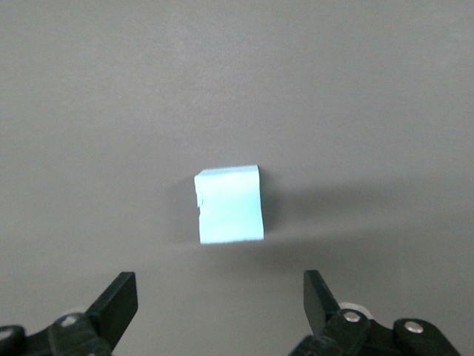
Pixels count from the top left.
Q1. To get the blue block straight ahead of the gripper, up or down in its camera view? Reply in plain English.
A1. The gripper should go up.

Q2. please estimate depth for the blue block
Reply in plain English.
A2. Somewhere near 24.8cm.

